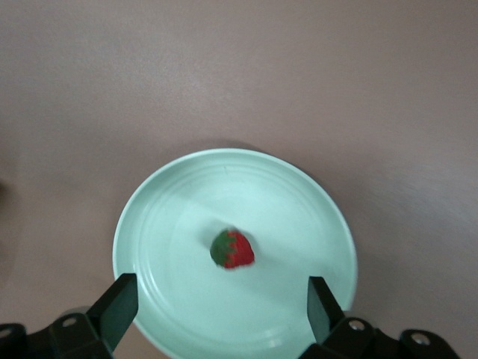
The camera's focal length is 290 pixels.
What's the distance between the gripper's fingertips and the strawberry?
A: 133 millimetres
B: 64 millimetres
B
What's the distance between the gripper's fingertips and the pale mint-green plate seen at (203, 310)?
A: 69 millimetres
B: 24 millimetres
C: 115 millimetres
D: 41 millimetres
C
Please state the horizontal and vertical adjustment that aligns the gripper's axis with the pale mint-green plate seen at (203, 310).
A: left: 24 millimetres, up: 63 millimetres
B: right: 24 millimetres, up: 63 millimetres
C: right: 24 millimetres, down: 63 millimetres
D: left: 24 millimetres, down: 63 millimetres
D
